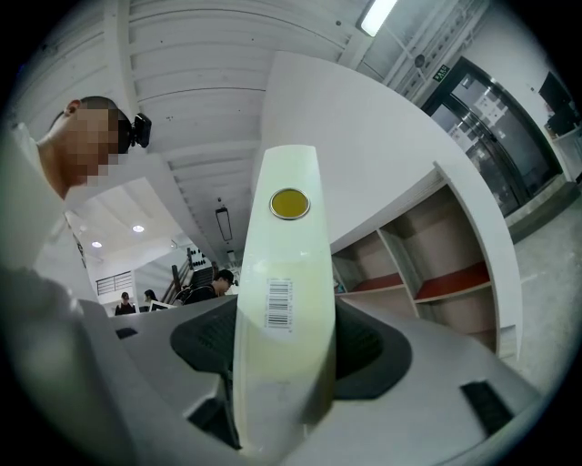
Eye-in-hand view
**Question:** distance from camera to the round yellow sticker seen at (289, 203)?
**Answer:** around 10.3 cm

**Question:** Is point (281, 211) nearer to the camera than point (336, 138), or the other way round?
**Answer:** point (281, 211)

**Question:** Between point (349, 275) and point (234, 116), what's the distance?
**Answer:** around 179.7 cm

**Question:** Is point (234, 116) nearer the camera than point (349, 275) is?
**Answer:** no

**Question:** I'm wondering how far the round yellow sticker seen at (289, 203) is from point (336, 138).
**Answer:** around 67.8 cm

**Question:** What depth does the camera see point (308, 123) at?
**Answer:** around 70.2 cm

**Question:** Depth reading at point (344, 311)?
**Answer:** around 7.0 cm

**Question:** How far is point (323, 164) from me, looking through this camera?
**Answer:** around 71.5 cm

